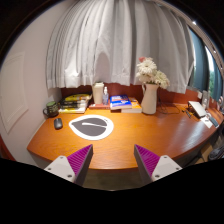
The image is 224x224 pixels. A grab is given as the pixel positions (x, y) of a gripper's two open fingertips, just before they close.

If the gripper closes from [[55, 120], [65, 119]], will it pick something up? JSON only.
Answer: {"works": false, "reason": "slips"}

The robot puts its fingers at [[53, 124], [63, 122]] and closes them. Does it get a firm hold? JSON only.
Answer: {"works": true}

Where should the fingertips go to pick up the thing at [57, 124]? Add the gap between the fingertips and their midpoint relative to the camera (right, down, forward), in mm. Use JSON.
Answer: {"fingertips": [[52, 126], [64, 123]], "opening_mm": 82, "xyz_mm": [-330, 81, 460]}

